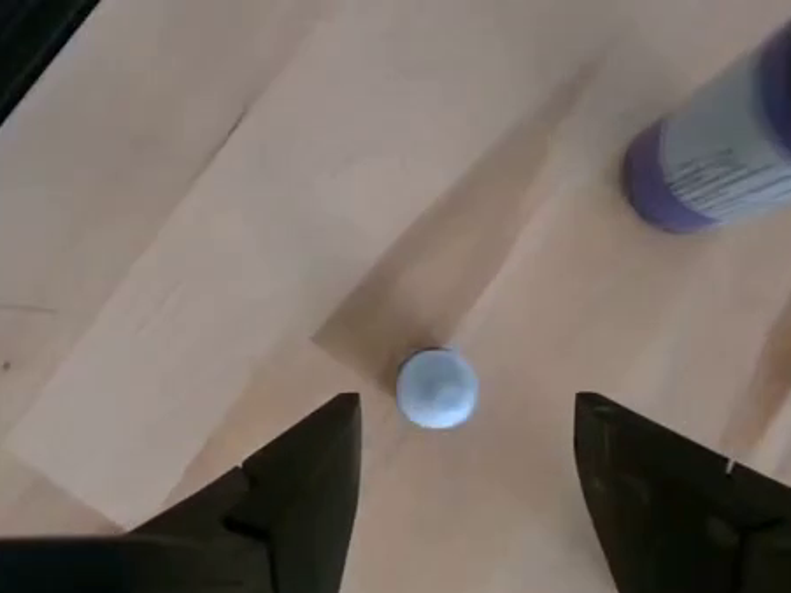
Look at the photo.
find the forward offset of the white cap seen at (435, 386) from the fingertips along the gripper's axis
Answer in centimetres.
Around 2.3 cm
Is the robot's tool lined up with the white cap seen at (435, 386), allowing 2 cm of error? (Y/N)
Y
